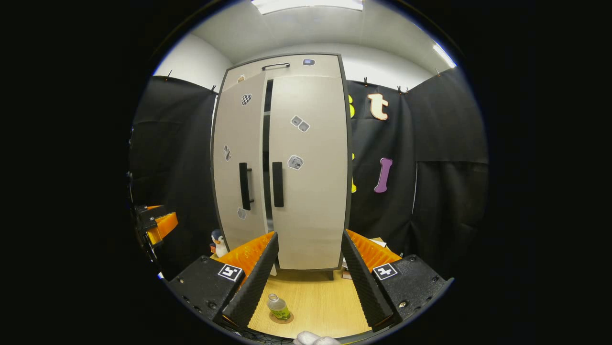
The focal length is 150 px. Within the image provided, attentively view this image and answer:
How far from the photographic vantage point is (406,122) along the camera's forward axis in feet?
2.99

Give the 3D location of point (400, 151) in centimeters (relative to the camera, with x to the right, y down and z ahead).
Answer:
(78.7, -30.6, 97.6)

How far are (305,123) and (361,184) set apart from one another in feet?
2.57

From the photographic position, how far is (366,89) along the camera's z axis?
86.7cm

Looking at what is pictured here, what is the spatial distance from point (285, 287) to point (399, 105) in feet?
5.58

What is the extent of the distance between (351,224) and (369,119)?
3.168 ft

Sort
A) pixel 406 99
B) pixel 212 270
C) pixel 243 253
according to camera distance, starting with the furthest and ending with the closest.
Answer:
1. pixel 406 99
2. pixel 243 253
3. pixel 212 270

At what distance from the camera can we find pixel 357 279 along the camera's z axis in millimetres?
80

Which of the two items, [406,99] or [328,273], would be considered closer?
[328,273]

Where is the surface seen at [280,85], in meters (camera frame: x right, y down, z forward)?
(-0.087, -0.383, 0.372)

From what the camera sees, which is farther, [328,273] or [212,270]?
[328,273]

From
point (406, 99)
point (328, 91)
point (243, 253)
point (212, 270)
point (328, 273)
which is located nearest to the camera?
point (212, 270)

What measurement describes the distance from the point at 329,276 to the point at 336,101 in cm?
85.0

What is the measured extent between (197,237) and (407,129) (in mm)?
1981

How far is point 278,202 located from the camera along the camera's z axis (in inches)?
16.69

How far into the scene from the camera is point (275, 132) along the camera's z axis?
1.306ft

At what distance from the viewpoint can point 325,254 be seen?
481 millimetres

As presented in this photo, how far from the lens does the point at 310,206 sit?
1.462ft

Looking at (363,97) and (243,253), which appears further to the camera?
(363,97)

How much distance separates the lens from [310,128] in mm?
403

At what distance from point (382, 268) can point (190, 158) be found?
3.587 feet

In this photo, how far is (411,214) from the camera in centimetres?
106.0

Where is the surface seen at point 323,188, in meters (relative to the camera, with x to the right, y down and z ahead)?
(0.053, 0.015, 0.440)
